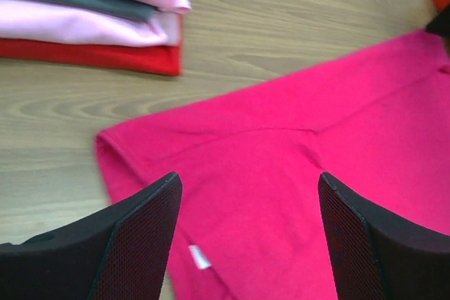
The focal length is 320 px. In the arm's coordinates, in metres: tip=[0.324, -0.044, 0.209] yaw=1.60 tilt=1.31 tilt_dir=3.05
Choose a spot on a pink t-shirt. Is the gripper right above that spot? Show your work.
Pink t-shirt: pixel (382, 116)
Where the gripper would land: (171, 228)
Error right in the picture ≈ 0.302 m
Error up in the picture ≈ 0.186 m
Picture right, in the arm's axes = (cos(yaw), sin(yaw)) = (cos(1.60), sin(1.60)) = (-0.029, 1.000)
Picture up, in the arm's axes = (-sin(yaw), cos(yaw)) = (-1.000, -0.029)
Move = error right × picture right + error up × picture up = 0.302 × (-0.029, 1.000) + 0.186 × (-1.000, -0.029) = (-0.195, 0.297) m
New position = tip + move = (0.324, -0.044) + (-0.195, 0.297) = (0.129, 0.253) m
Distance to move = √((-0.195)² + 0.297²) = 0.355 m
Lined up (within 0.02 m)? 0.355 ≥ 0.02, so no
